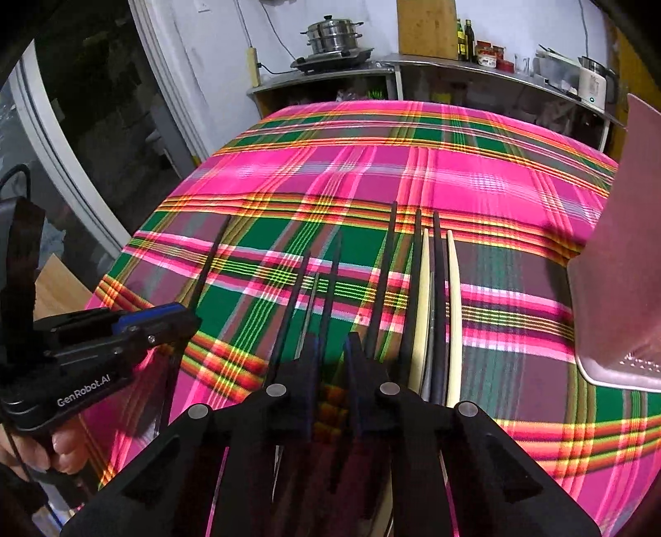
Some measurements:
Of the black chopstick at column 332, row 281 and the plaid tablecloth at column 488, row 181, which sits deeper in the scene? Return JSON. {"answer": "plaid tablecloth"}
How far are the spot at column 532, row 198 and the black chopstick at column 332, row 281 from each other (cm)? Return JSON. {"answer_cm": 19.8}
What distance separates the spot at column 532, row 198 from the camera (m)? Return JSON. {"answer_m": 0.169}
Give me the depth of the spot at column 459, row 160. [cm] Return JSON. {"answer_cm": 21.7}
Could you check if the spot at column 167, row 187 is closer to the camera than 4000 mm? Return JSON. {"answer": true}
